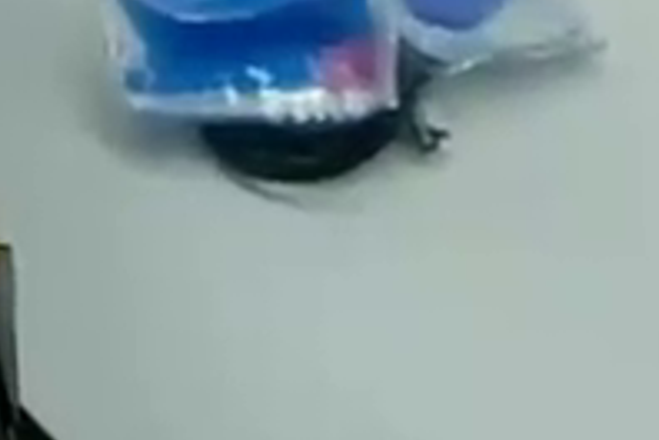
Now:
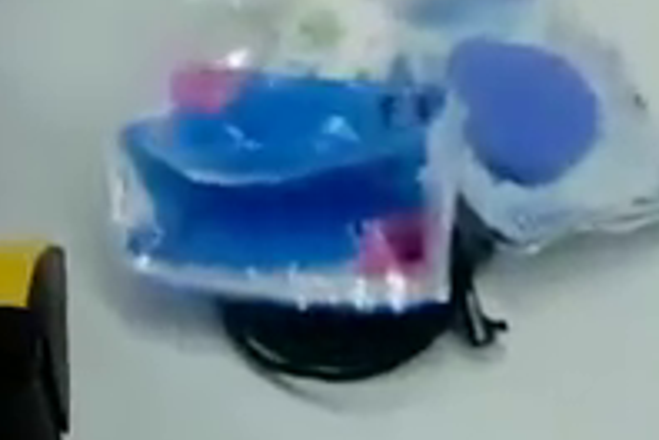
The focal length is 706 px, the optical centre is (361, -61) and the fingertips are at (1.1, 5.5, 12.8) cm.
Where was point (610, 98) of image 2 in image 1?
out of view
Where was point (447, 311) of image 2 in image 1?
[397, 120]
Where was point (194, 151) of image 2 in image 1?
out of view
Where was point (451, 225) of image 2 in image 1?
[396, 50]
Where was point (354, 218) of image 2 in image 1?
[314, 46]
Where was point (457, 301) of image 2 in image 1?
[405, 112]
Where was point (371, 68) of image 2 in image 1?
out of view
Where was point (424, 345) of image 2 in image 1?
[378, 148]
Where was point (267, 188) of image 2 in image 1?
[243, 22]
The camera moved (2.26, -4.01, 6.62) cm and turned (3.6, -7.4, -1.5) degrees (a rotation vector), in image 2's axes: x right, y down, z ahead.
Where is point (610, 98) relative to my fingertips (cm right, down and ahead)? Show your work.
Match in image 1: out of view, so can't triangulate
Depth ≈ 35.8 cm
Right of the camera ≈ 13.5 cm
Down from the camera ≈ 8.6 cm
From the fingertips = (right, down, depth) − fingertips = (13.5, 8.6, 35.8) − (1.1, 5.5, 12.8) = (12.4, 3.1, 23.0) cm
Between the fingers? no
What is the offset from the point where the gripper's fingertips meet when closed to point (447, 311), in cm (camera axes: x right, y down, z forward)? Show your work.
Match in image 1: (397, 120)
Lens distortion: too large to triangulate
Depth ≈ 24.7 cm
Right of the camera ≈ 3.4 cm
Down from the camera ≈ 14.5 cm
From the fingertips = (right, down, depth) − fingertips = (3.4, 14.5, 24.7) − (1.1, 5.5, 12.8) = (2.3, 9.0, 11.9) cm
Between the fingers? no
